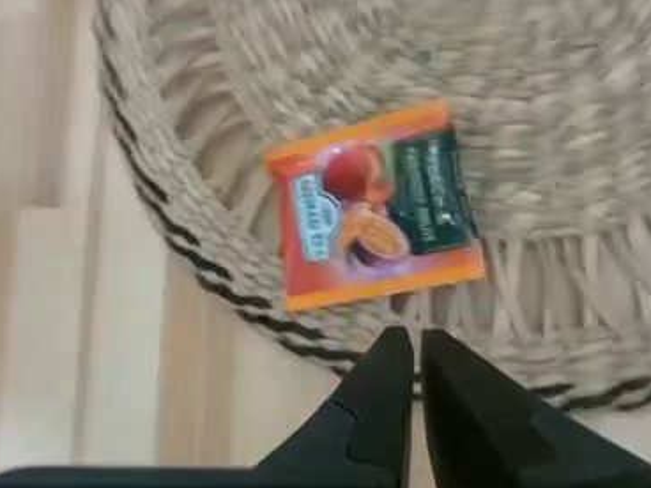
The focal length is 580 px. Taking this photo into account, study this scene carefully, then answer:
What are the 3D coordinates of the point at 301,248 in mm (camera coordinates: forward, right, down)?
(222, -9, 2)

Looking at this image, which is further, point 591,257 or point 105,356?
point 105,356

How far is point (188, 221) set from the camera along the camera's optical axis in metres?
0.249

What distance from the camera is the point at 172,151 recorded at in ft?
0.844

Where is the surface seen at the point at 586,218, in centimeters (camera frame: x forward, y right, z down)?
(19.1, 8.9, -0.9)

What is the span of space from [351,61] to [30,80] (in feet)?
0.562

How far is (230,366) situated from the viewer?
0.782 ft

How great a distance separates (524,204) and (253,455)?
143 mm

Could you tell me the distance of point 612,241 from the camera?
0.187 meters

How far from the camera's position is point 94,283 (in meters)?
0.268

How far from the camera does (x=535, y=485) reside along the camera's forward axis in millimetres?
53

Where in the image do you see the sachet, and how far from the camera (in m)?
(375,207), 0.213 m

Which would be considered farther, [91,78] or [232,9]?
[91,78]

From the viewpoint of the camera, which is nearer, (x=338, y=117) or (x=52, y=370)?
(x=338, y=117)

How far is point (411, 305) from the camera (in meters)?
0.206

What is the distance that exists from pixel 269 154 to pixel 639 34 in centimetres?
14.3

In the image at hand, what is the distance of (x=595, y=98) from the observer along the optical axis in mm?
194

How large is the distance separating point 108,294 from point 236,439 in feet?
0.291
